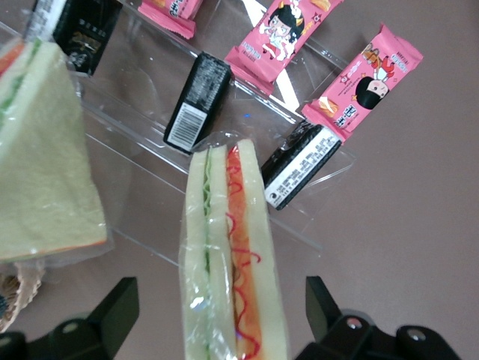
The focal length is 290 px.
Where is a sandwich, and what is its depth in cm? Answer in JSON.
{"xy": [233, 314], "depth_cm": 14.6}
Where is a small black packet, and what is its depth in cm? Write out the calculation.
Pixel: (203, 93)
Edge pixels: (179, 149), (218, 59)
Size in pixels = √((218 − 179)² + (149 − 59)²) = 98 px
Real size ≈ 7.2 cm
Depth = focal length × real size / size in pixels = 290 × 7.2 / 98 = 21.3 cm
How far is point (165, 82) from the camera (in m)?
0.346
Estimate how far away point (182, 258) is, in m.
0.169
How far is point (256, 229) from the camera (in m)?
0.170
